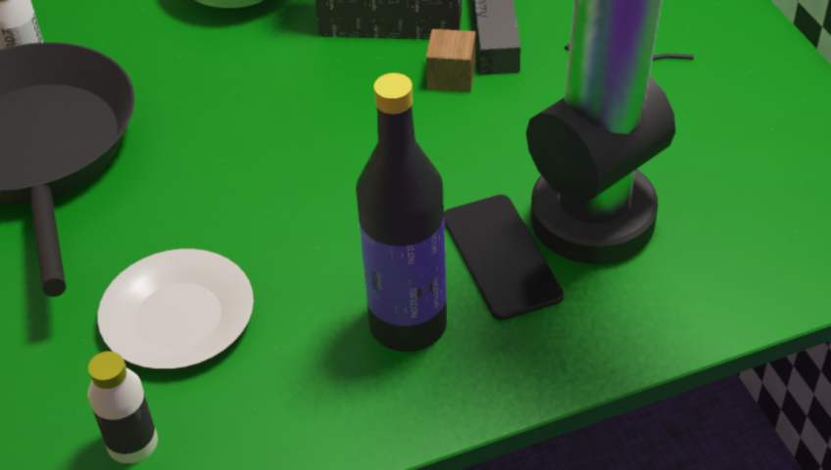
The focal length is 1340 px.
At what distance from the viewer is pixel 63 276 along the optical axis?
1.263 m

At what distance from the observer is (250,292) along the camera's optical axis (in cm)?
130.6

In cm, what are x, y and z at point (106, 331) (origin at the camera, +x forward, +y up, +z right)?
(128.1, -9.2, -29.6)

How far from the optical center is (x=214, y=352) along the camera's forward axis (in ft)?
4.127

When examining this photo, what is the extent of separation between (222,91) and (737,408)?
3.041 ft

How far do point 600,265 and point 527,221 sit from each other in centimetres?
9.3

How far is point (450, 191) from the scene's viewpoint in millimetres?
1415

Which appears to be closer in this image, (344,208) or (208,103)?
(344,208)

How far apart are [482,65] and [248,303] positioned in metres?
0.422

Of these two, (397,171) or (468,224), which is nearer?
(397,171)

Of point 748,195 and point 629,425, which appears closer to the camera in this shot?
point 748,195

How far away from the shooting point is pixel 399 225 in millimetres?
1143

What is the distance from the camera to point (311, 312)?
1.309 metres

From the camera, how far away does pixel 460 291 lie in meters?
1.321

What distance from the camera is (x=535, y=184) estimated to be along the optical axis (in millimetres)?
1372

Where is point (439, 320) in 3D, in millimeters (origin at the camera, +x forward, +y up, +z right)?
(1262, -81, 23)

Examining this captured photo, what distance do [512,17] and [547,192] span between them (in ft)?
0.926

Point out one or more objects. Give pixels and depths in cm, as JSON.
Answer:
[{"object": "plate", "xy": [175, 308], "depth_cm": 131.3}, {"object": "bottle", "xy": [402, 228], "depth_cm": 114.5}]
